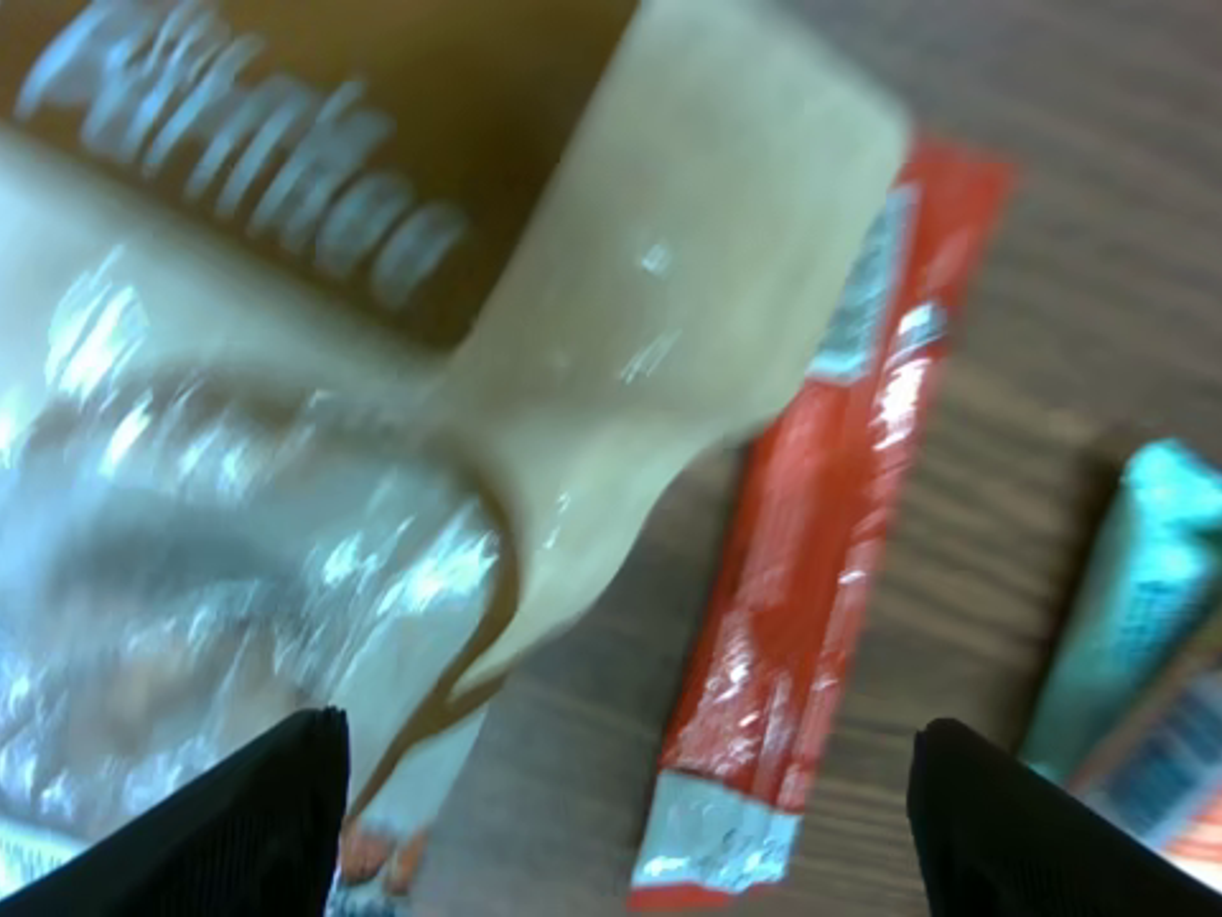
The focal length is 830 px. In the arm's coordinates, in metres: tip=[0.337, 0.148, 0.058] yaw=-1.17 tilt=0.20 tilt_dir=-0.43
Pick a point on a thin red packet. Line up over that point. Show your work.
Thin red packet: at (831, 459)
Spot straight below the gripper: (585, 542)
Error right in the image ≈ 0.043 m
Error up in the image ≈ 0.019 m
Image right, in the arm's axes = (cos(yaw), sin(yaw)) = (cos(-1.17), sin(-1.17)) = (0.390, -0.921)
Image up, in the arm's axes = (-sin(yaw), cos(yaw)) = (0.921, 0.390)
Move = error right × image right + error up × image up = 0.043 × (0.390, -0.921) + 0.019 × (0.921, 0.390) = (0.034, -0.032) m
Goal = tip + move = (0.337, 0.148) + (0.034, -0.032) = (0.371, 0.116) m
Distance to move = √(0.034² + (-0.032)²) = 0.047 m
Already lined up (within 0.02 m)? 0.047 ≥ 0.02, so no
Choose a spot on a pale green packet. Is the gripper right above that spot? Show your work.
Pale green packet: at (1187, 533)
Spot straight below the gripper: (585, 542)
Error right in the image ≈ 0.105 m
Error up in the image ≈ 0.007 m
Image right, in the arm's axes = (cos(yaw), sin(yaw)) = (cos(-1.17), sin(-1.17)) = (0.390, -0.921)
Image up, in the arm's axes = (-sin(yaw), cos(yaw)) = (0.921, 0.390)
Move = error right × image right + error up × image up = 0.105 × (0.390, -0.921) + 0.007 × (0.921, 0.390) = (0.047, -0.094) m
Goal = tip + move = (0.337, 0.148) + (0.047, -0.094) = (0.384, 0.054) m
Distance to move = √(0.047² + (-0.094)²) = 0.105 m
Lined up (within 0.02 m)? 0.105 ≥ 0.02, so no
